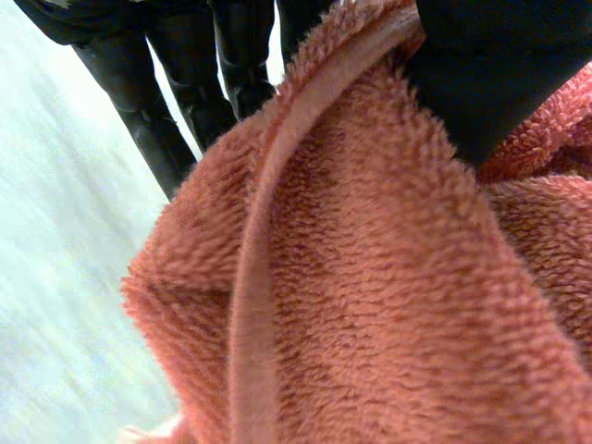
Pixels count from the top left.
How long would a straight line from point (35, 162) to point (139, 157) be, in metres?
approximately 0.143 metres

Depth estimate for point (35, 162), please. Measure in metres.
approximately 0.525 metres

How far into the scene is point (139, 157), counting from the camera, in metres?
approximately 0.601 metres

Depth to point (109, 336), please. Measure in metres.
approximately 0.543 metres

